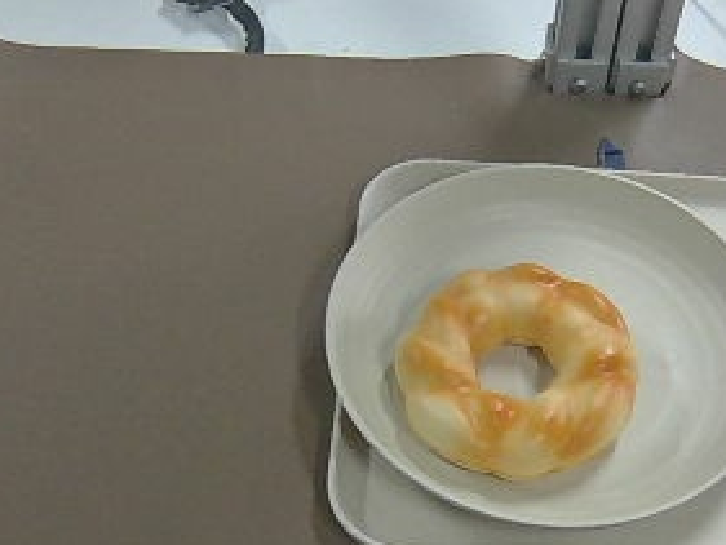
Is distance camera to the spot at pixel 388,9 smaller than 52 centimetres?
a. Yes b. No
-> b
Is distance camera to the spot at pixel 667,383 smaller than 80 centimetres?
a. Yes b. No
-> a
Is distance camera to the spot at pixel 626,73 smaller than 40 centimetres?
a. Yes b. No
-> b
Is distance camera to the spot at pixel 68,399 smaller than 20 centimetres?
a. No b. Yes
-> a
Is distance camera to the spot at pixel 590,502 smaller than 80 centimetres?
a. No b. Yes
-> b
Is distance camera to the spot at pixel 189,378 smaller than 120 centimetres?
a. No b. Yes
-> b
